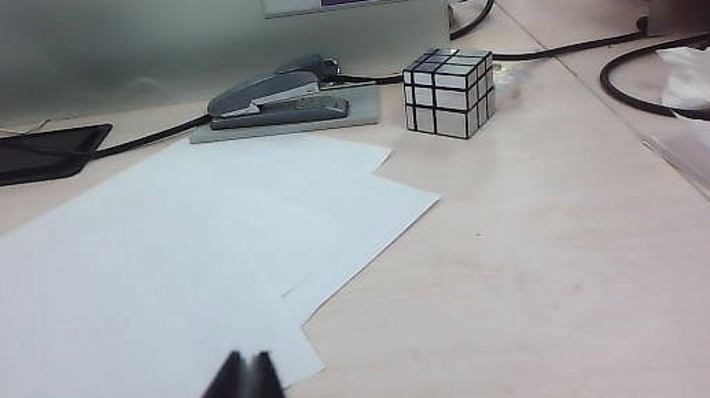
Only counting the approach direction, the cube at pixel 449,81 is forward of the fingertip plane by 0.391 m.
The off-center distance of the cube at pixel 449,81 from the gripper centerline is 0.118 m to the right.
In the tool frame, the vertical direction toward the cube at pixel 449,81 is down.
